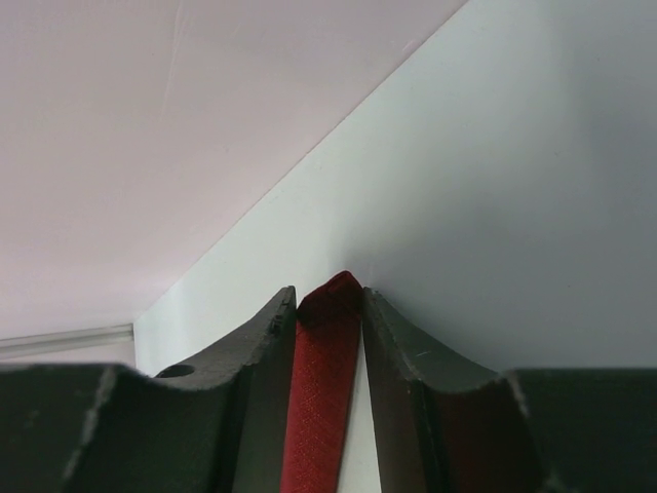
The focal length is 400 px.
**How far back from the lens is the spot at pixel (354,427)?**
6.0 inches

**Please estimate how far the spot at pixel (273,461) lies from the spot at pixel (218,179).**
5.5 inches

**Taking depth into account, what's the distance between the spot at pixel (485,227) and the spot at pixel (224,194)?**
5.9 inches

